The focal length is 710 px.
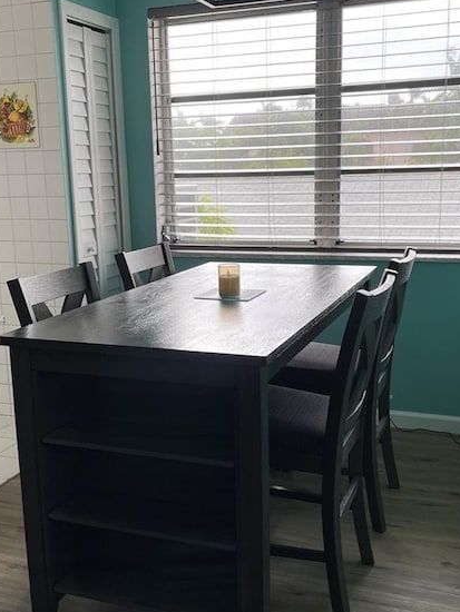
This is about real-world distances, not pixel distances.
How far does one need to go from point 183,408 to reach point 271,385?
1.70 feet

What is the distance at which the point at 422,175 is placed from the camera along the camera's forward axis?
358 cm

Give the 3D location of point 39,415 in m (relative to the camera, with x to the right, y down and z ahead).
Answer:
(-0.53, 0.31, 1.96)

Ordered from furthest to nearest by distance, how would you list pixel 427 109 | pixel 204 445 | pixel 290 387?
pixel 427 109
pixel 290 387
pixel 204 445

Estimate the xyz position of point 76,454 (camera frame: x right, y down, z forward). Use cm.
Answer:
(-47, 45, 215)

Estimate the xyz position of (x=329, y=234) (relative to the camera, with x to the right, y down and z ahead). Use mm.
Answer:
(529, -383, 3811)

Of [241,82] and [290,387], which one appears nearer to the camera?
[290,387]

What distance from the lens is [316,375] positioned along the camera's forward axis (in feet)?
9.13

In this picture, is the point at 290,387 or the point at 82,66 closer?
the point at 290,387

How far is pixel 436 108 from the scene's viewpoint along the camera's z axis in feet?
11.5

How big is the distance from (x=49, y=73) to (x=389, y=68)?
1.67 metres

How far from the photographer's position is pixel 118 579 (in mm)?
2064

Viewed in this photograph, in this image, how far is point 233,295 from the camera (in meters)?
2.51

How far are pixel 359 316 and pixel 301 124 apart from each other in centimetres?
210

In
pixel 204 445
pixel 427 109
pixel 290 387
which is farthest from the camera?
pixel 427 109

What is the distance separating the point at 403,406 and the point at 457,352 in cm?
41

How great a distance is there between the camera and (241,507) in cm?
178

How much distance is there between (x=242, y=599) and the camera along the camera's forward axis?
1.82 metres

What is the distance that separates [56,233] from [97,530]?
72.6 inches

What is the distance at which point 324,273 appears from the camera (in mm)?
3026

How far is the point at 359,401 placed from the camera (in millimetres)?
2226

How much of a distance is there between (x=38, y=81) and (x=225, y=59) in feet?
3.29

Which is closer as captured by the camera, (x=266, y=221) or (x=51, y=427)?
(x=51, y=427)
